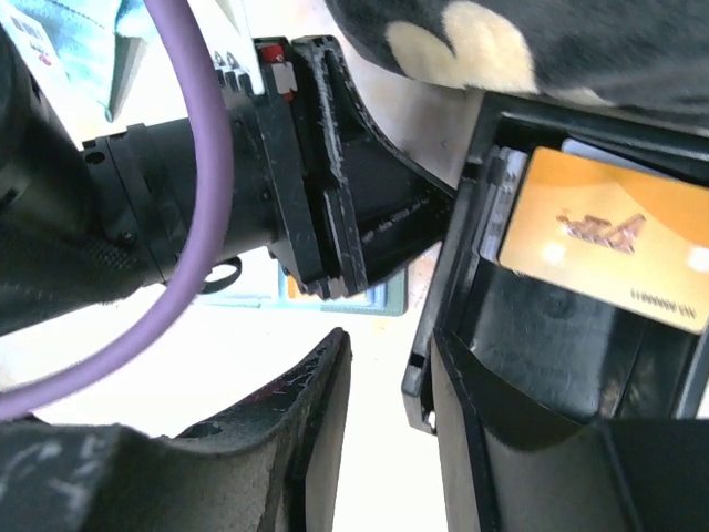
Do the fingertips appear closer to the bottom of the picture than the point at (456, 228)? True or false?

true

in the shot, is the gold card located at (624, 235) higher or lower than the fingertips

higher

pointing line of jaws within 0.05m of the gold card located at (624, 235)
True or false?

false

